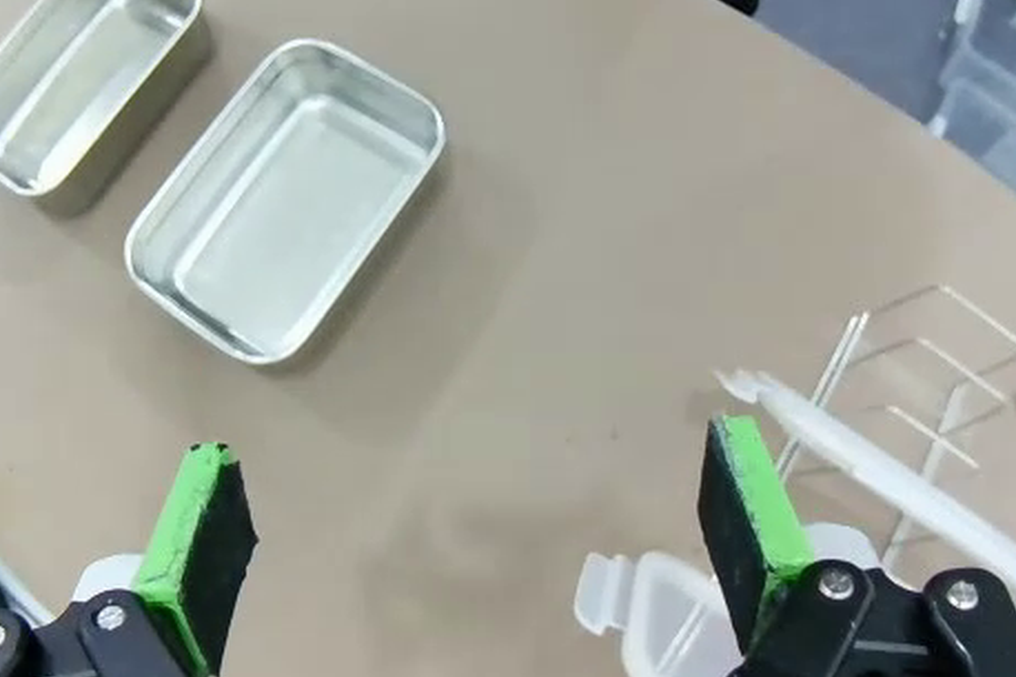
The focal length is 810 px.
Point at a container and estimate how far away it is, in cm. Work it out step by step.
Pixel: (260, 229)
Opposite edges: (202, 137), (367, 257)
Size in pixels = √((367 - 202)² + (257 - 137)²) = 204 px
Real size ≈ 12.5 cm
Distance from the camera = focal length × real size / size in pixels = 810 × 12.5 / 204 = 49.6 cm
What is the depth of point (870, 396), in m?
0.451
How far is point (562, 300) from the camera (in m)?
0.479
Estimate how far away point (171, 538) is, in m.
0.105
